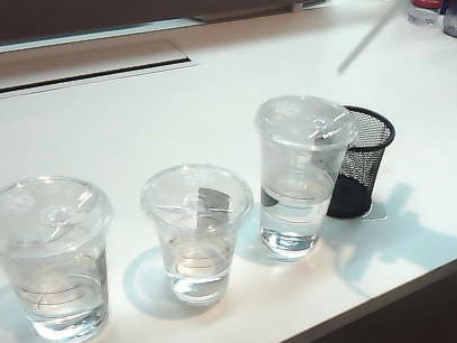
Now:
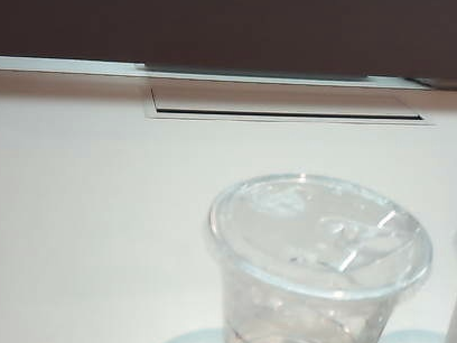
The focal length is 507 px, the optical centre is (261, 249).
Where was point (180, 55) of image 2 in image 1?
out of view
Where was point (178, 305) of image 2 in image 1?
out of view
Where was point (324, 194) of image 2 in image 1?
[46, 193]
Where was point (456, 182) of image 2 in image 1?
[209, 119]
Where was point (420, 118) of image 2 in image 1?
[188, 59]
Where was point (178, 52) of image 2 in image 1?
out of view
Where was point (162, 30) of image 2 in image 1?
out of view
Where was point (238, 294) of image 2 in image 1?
[2, 265]
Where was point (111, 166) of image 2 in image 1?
out of view
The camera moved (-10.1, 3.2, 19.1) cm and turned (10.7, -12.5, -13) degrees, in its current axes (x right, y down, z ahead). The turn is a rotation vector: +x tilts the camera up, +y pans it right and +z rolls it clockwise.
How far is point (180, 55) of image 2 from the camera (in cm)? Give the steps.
In image 1: out of view, so can't triangulate
Depth ≈ 71.7 cm
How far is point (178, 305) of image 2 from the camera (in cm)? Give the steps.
In image 1: out of view, so can't triangulate
Depth ≈ 34.6 cm
